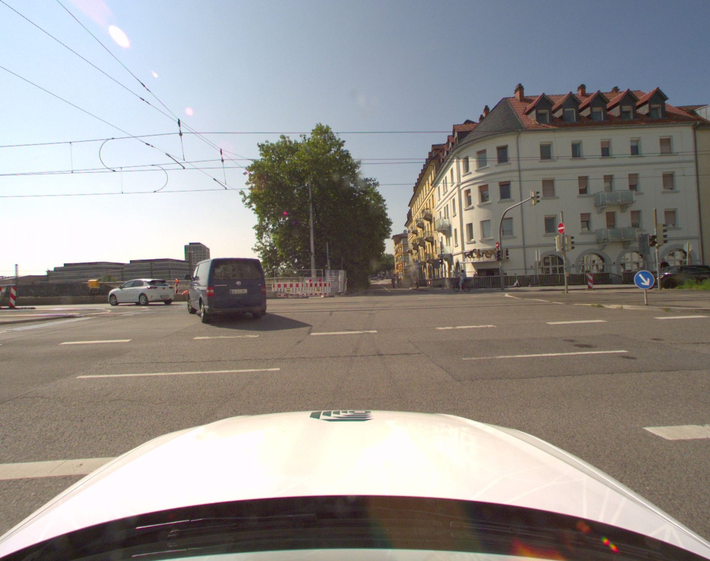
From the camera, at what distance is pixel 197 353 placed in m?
7.02

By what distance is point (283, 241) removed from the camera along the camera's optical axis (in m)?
35.3

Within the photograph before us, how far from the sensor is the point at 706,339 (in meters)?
7.67

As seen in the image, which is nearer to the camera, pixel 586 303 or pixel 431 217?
pixel 586 303

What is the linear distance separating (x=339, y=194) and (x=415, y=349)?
27.9m

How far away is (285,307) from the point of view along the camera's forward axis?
15.4 metres

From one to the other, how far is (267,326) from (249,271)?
5.74ft

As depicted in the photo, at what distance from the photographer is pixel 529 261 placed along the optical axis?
116 feet

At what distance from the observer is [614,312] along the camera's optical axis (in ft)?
36.9

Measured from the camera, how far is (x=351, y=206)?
127 feet

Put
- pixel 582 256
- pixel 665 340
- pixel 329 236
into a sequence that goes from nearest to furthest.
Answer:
pixel 665 340, pixel 329 236, pixel 582 256

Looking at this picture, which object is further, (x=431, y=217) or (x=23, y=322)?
(x=431, y=217)

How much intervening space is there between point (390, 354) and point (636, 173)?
4029 cm

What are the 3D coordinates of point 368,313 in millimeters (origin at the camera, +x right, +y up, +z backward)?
(403, -1065, -12456)

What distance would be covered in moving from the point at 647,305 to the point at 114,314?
1824 cm

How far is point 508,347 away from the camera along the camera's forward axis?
7.10 metres

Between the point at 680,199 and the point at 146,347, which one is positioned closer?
the point at 146,347

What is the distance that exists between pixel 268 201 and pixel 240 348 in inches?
1220

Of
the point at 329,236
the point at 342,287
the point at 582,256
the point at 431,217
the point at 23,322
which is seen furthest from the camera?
the point at 431,217

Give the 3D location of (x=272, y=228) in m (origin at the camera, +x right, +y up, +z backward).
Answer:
(-9.24, 5.65, -40.27)

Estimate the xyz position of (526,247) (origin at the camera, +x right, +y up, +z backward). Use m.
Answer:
(15.69, 3.04, -35.31)

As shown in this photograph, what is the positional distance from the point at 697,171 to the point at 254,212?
41596mm

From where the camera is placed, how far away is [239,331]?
9.60 m
